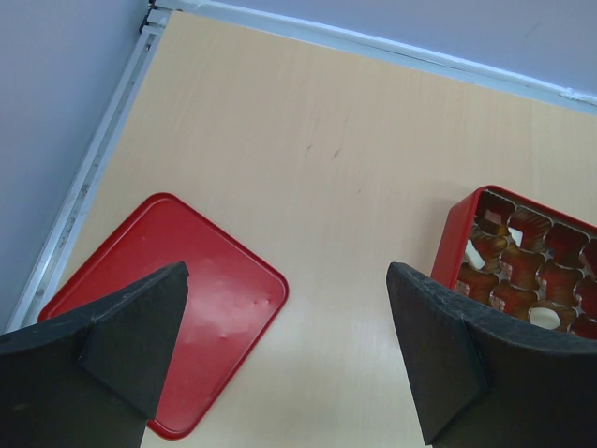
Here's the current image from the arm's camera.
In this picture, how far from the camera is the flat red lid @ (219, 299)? about 37.8 cm
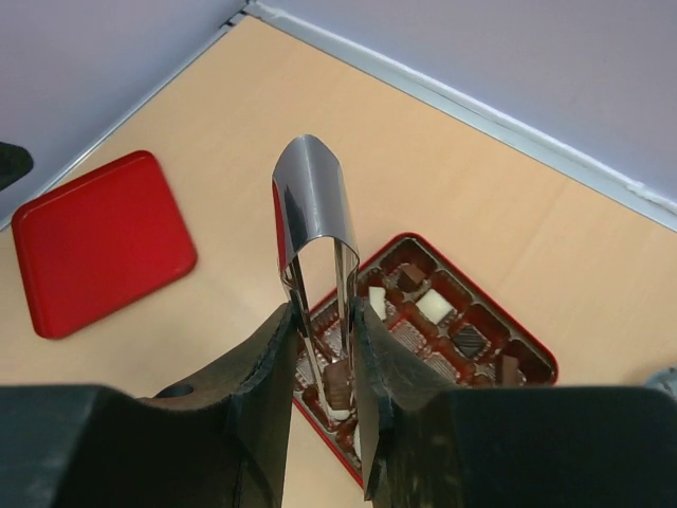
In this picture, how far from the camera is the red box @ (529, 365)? about 35.6 cm
